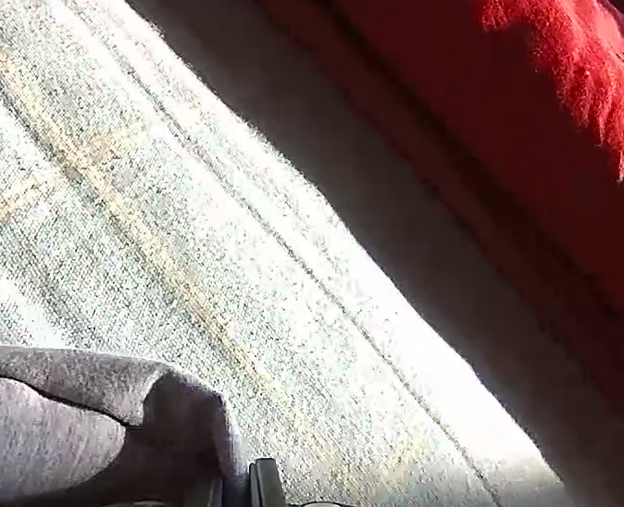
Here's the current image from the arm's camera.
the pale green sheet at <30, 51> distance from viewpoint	9 inches.
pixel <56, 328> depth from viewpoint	7 inches.
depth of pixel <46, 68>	9 inches.
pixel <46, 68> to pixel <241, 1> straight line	6 inches.
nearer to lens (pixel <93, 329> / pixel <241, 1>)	Pixel <93, 329>.
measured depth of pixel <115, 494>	5 inches.
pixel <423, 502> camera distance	9 inches.
